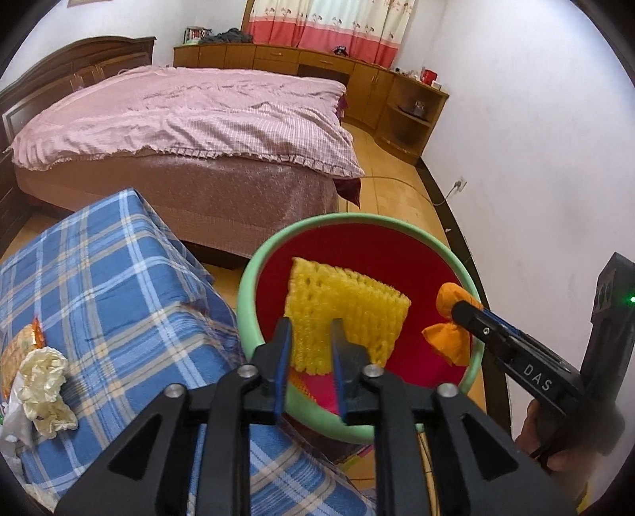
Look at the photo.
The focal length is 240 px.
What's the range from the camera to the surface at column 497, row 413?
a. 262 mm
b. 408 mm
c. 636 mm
c. 636 mm
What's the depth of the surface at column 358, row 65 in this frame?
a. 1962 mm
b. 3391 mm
a. 1962 mm
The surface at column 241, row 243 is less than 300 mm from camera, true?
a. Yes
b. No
b. No
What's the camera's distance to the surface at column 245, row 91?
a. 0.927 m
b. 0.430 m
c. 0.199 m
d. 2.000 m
a. 0.927 m
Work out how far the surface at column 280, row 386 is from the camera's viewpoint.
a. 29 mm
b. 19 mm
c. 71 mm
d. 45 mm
c. 71 mm
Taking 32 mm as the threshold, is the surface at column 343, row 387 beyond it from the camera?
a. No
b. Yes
b. Yes
